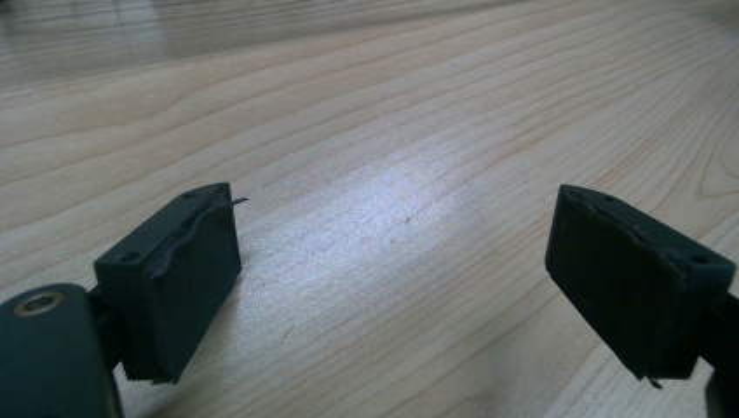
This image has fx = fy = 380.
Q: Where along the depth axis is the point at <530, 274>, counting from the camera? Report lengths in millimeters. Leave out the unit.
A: 124
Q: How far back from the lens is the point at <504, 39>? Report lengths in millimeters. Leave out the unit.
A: 186
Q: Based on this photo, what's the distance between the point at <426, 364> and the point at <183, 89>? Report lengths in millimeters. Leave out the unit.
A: 116
